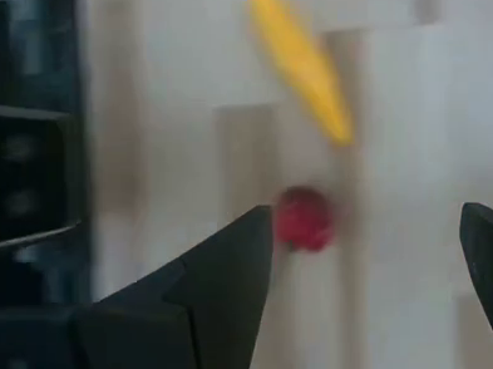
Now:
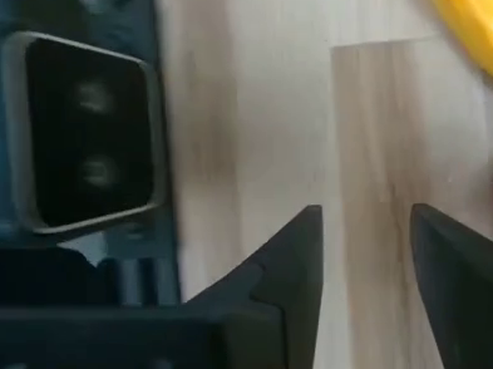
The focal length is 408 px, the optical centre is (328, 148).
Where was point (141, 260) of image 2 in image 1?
[62, 271]
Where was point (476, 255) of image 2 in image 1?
on the gripper
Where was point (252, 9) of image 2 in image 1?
[157, 76]
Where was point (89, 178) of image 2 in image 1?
[13, 207]
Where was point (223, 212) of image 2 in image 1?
[130, 233]
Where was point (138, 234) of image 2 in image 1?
[60, 250]
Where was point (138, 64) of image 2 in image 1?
[56, 122]
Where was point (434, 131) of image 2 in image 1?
[290, 174]
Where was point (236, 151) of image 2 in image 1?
[141, 185]
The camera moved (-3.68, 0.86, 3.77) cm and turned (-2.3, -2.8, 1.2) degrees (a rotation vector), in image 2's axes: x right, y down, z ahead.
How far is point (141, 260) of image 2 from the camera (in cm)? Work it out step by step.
In image 1: (62, 271)
Lens distortion: small
Without the rotation = (62, 271) rotated by (2.3, 2.8, -1.2) degrees = (95, 255)
Parallax in x = 95 − 141 = -46 px
Pixels from centre = 95 − 328 = -233 px
Depth = (focal length × move right − pixels from centre × move ahead) / parallax = (408 × (-3.68) − (-233) × 3.77) / (-46) = (-1501.44 − (-878.41)) / (-46) = -623.03 / (-46) = 13.5 cm
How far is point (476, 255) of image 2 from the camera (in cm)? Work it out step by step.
In image 1: it moves with the camera, so can't triangulate
Depth by eye ≈ 7.4 cm
